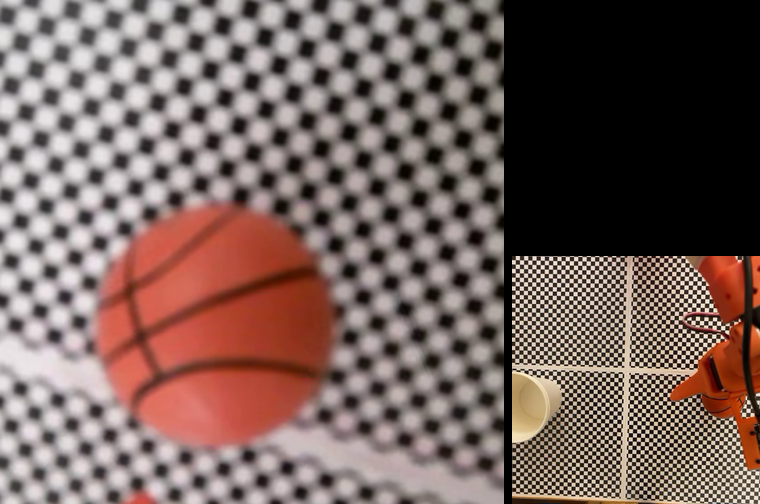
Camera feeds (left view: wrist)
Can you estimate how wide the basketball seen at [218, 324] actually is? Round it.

Something like 5 cm.

